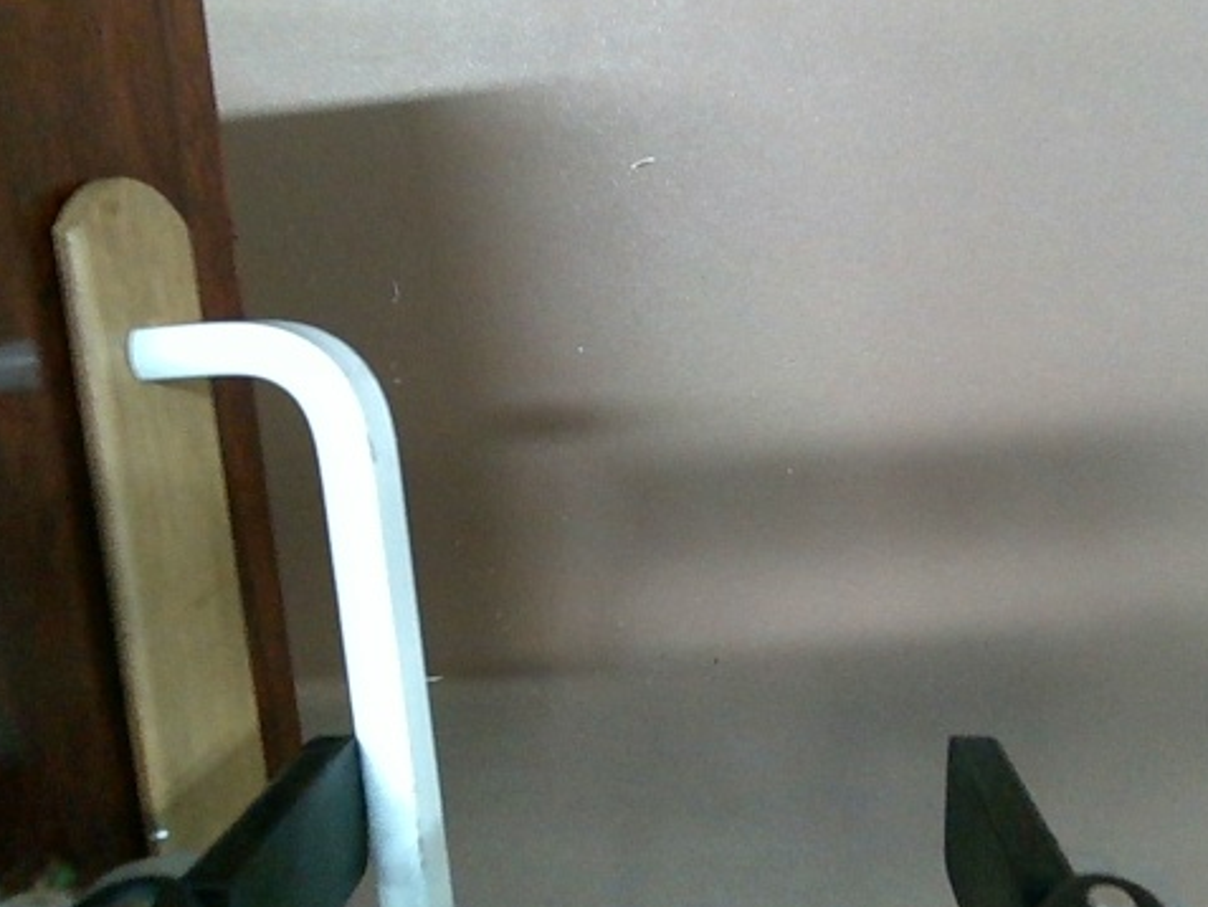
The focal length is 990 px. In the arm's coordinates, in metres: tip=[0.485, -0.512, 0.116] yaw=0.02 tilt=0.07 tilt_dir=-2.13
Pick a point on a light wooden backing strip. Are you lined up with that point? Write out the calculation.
Light wooden backing strip: at (153, 530)
Spot straight below the gripper: (704, 538)
Error right in the picture ≈ -0.074 m
Error up in the picture ≈ 0.044 m
Picture right, in the arm's axes = (cos(yaw), sin(yaw)) = (cos(0.02), sin(0.02)) = (1.000, 0.020)
Picture up, in the arm's axes = (-sin(yaw), cos(yaw)) = (-0.020, 1.000)
Move = error right · picture right + error up · picture up = -0.074 · (1.000, 0.020) + 0.044 · (-0.020, 1.000) = (-0.075, 0.043) m
New position = tip + move = (0.485, -0.512) + (-0.075, 0.043) = (0.410, -0.469) m
Distance to move = √((-0.075)² + 0.043²) = 0.086 m
Lined up (within 0.02 m)? 0.086 ≥ 0.02, so no
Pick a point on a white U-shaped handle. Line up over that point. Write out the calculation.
White U-shaped handle: at (360, 606)
Spot straight below the gripper: (704, 538)
Error right in the picture ≈ -0.040 m
Error up in the picture ≈ 0.034 m (measured parallel to the ground, though from here the point appears below the landing spot)
Picture right, in the arm's axes = (cos(yaw), sin(yaw)) = (cos(0.02), sin(0.02)) = (1.000, 0.020)
Picture up, in the arm's axes = (-sin(yaw), cos(yaw)) = (-0.020, 1.000)
Move = error right · picture right + error up · picture up = -0.040 · (1.000, 0.020) + 0.034 · (-0.020, 1.000) = (-0.041, 0.033) m
New position = tip + move = (0.485, -0.512) + (-0.041, 0.033) = (0.444, -0.479) m
Distance to move = √((-0.041)² + 0.033²) = 0.053 m
Lined up already (within 0.02 m)? 0.053 ≥ 0.02, so no
